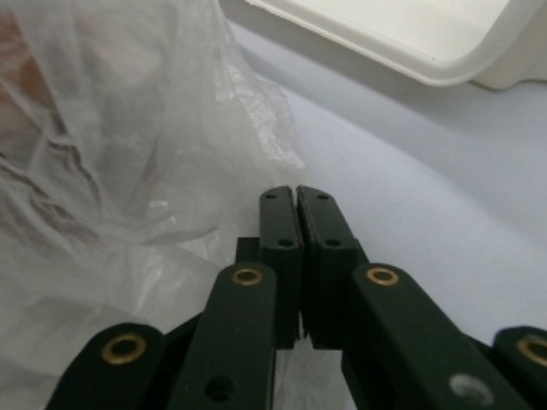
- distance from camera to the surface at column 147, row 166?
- 11.2 centimetres
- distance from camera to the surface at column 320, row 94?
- 13.6 centimetres
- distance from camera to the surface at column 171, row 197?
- 10.6 centimetres
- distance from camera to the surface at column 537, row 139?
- 12.5 centimetres
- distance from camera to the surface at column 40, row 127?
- 12.2 centimetres
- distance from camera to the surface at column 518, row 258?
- 10.8 centimetres
